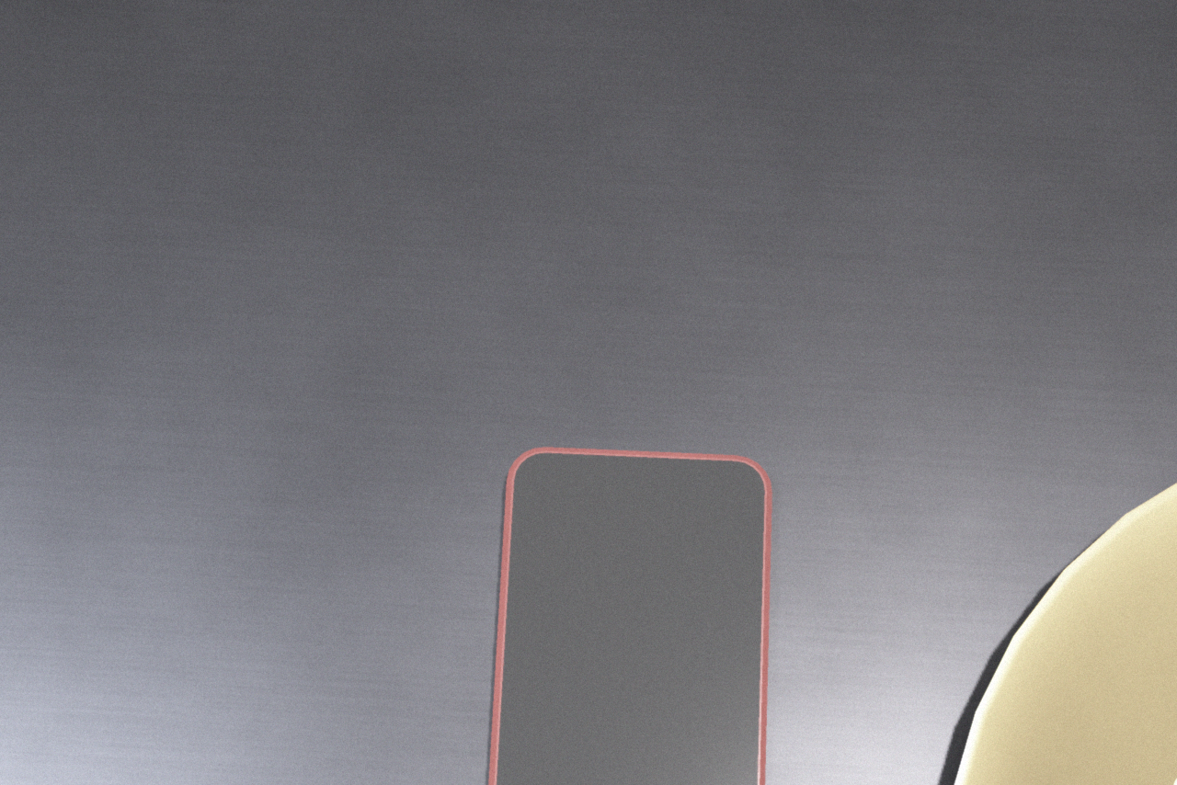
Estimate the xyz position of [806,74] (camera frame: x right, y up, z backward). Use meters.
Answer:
(0.061, 0.088, -0.643)

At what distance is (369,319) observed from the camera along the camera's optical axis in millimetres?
622

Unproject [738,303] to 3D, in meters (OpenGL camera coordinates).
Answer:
(0.040, 0.024, -0.623)

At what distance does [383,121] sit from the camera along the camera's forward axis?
2.098 ft

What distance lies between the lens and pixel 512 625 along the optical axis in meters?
0.589

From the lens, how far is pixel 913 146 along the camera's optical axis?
2.088 ft

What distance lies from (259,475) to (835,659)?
158mm

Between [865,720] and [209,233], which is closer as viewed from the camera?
[865,720]

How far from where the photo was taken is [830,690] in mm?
591

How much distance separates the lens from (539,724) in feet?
1.906

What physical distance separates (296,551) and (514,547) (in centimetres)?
5.8

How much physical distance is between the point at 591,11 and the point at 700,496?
146 millimetres

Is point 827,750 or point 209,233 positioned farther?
point 209,233

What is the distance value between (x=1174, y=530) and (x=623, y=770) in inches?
5.97

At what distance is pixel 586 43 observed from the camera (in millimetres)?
646

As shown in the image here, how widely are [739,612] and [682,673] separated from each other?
0.070 feet

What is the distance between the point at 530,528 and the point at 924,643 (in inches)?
4.16

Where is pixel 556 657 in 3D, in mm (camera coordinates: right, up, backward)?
(-8, -67, -586)

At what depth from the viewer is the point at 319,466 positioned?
24.02 inches

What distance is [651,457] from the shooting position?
1.974ft
